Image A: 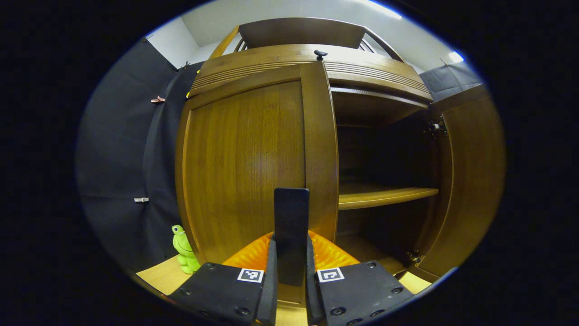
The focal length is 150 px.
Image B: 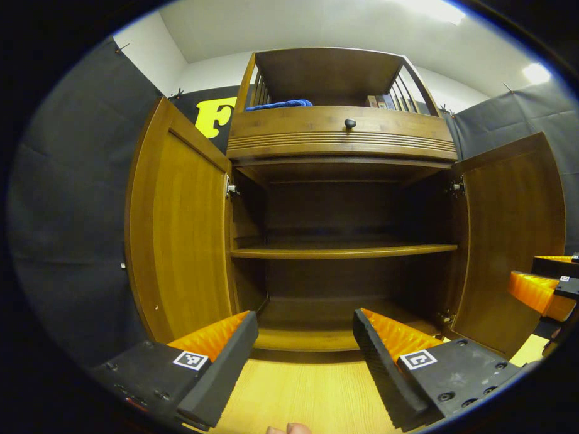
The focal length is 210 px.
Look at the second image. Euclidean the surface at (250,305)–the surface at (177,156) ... 20.1 inches
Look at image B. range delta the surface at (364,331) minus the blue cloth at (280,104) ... -14.6 inches
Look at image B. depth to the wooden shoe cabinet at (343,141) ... 15.9 inches
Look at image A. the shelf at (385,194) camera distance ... 9.1 inches
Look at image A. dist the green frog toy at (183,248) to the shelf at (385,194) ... 23.0 inches
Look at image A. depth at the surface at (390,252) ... 12.3 inches
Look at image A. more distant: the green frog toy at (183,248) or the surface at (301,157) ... the green frog toy at (183,248)
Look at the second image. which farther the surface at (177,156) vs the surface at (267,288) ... the surface at (267,288)
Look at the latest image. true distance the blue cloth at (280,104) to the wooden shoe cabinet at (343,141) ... 9.2 inches
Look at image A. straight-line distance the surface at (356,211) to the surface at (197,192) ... 23.7 inches
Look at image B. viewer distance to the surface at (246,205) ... 22.5 inches
